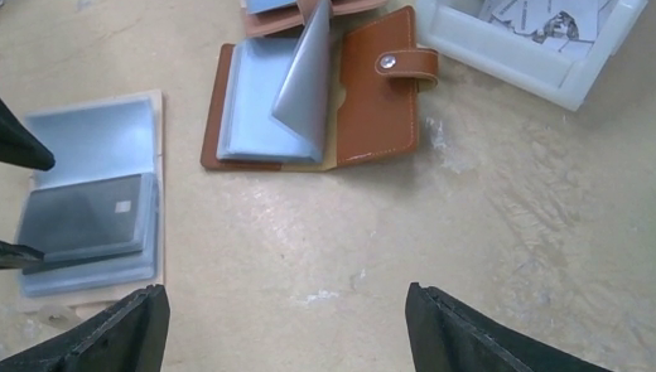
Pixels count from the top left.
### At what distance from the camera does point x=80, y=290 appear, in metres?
around 0.357 m

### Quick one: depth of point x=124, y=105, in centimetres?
around 39.7 cm

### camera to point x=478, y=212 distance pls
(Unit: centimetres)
around 35.3 cm

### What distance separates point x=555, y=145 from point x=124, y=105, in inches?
around 11.9 in

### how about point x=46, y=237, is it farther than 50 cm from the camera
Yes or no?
no

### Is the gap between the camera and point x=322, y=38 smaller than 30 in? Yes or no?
yes

